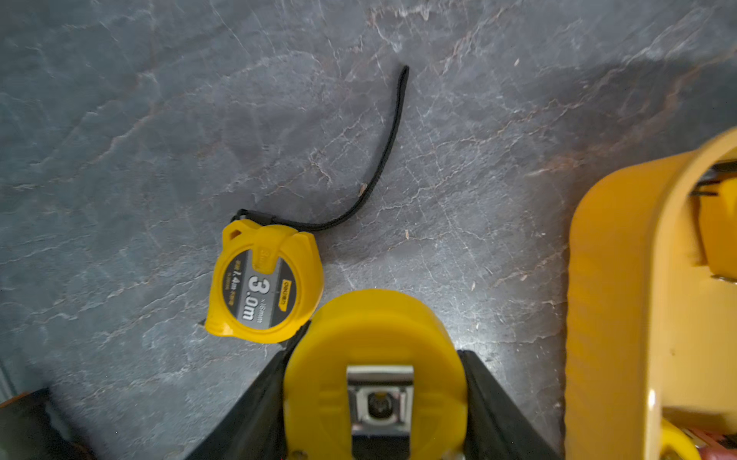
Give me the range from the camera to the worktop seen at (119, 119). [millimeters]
161 millimeters
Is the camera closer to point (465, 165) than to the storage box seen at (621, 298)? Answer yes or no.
no
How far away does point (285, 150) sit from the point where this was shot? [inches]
6.4 inches
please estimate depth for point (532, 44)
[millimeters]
158 millimeters
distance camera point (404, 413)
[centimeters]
7.0 centimeters
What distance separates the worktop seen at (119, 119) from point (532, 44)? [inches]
10.3 inches
